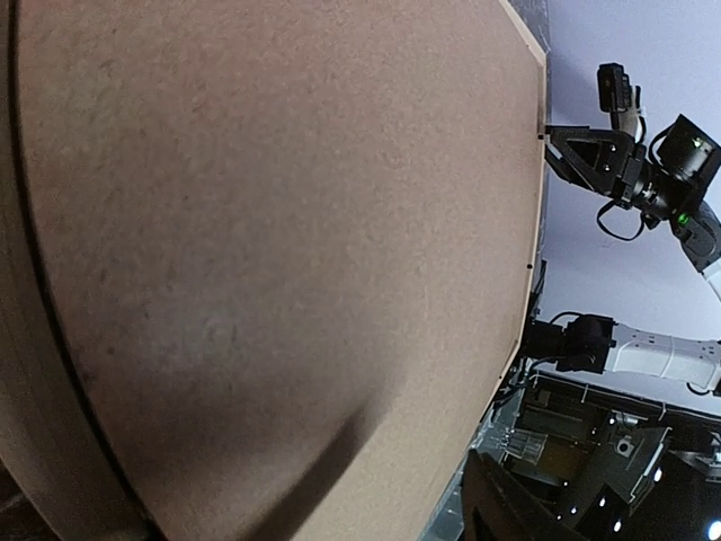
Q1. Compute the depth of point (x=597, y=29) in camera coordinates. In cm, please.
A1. It's about 49.0 centimeters away.

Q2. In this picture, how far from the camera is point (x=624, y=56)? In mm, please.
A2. 484 millimeters, roughly.

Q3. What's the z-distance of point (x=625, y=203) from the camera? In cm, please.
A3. It's about 32.4 centimeters away.

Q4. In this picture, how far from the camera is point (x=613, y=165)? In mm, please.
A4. Looks like 306 millimeters.

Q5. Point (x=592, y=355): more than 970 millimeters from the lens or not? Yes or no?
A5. No.

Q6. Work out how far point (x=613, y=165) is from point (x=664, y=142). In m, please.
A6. That's roughly 0.104 meters.

